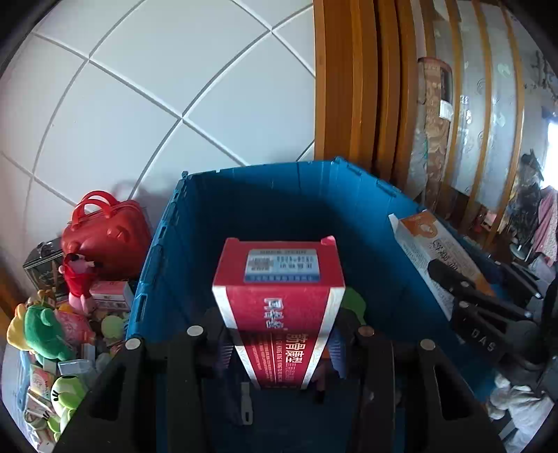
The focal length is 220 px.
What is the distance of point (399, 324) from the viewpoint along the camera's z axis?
1.105 feet

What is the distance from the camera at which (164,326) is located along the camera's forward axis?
16.5 cm

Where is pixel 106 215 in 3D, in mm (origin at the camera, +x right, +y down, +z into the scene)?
(-462, -54, 437)

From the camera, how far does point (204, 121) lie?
55.3 cm

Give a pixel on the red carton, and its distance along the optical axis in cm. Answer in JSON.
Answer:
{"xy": [279, 307], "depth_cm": 7.5}

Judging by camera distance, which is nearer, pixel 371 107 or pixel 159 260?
pixel 159 260

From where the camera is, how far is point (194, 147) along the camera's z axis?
0.583 metres

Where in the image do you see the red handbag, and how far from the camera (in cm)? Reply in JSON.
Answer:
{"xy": [105, 240], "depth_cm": 43.2}

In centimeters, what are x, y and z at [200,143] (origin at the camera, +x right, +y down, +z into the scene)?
(-24.1, -28.2, 58.3)

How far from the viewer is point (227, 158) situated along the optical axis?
0.647m

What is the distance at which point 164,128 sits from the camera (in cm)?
51.0

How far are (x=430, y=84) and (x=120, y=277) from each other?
4.866 ft

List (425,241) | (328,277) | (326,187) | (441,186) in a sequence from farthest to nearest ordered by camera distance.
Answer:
(441,186)
(326,187)
(425,241)
(328,277)

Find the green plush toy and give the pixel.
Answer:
(47, 331)

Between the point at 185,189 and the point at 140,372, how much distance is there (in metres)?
0.379

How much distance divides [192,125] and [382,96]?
0.673 metres

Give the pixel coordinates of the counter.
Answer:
(14, 369)

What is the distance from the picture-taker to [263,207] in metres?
0.546

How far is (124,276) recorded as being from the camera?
492 millimetres

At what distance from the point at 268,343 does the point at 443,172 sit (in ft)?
4.187

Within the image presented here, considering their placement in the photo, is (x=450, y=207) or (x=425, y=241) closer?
(x=425, y=241)

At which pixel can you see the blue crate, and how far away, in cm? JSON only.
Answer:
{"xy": [167, 265], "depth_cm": 21.9}
